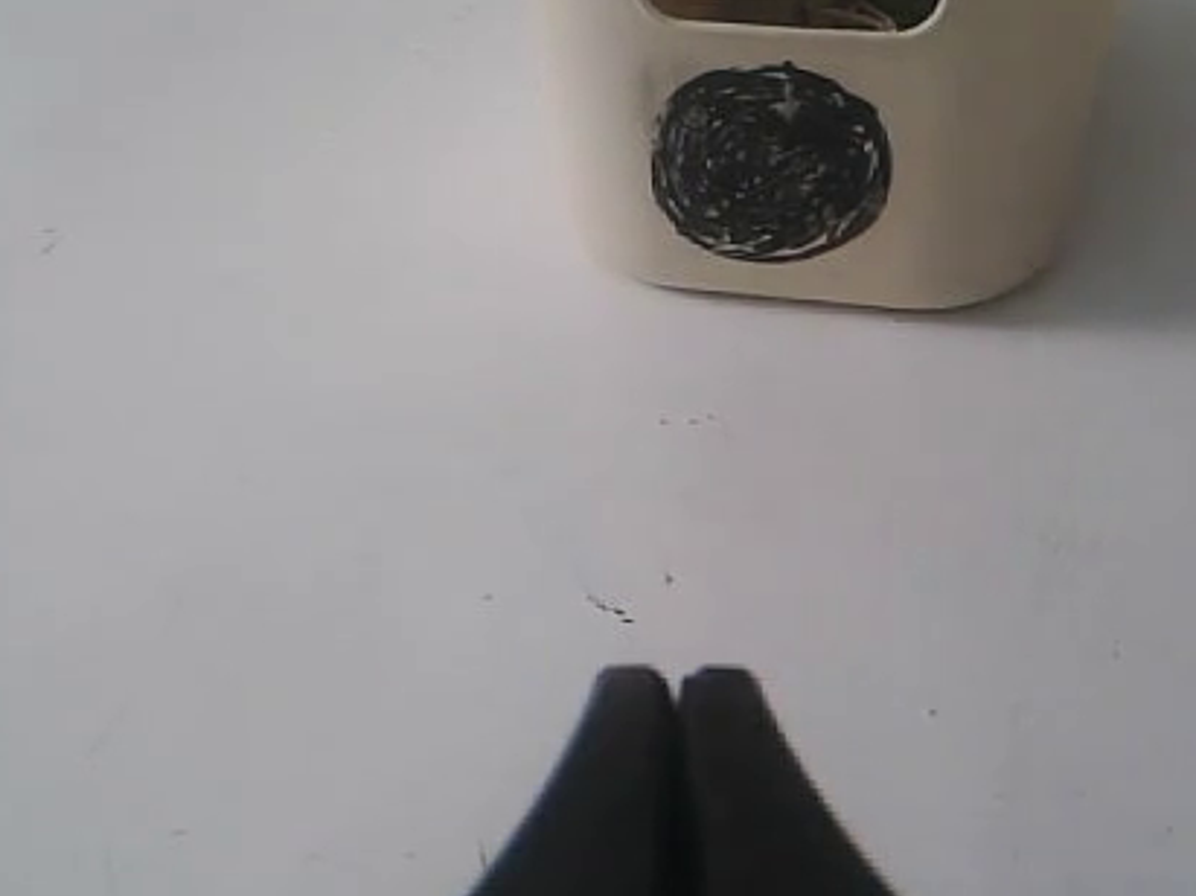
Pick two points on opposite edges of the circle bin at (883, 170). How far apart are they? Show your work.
Physical size ≈ 15.1 cm
Opposite edges: (536, 32), (1110, 32)
Apparent size = 1110 − 536 = 574 px
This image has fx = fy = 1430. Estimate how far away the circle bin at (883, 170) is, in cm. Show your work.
Depth = focal length × physical size ÷ apparent size = 1430 × 15.1 ÷ 574 = 37.6 cm
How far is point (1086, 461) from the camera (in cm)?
36.9
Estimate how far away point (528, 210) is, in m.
0.480
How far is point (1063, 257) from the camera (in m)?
0.443
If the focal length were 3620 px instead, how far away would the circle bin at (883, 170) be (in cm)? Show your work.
Depth = focal length × physical size ÷ apparent size = 3620 × 15.1 ÷ 574 = 95.2 cm
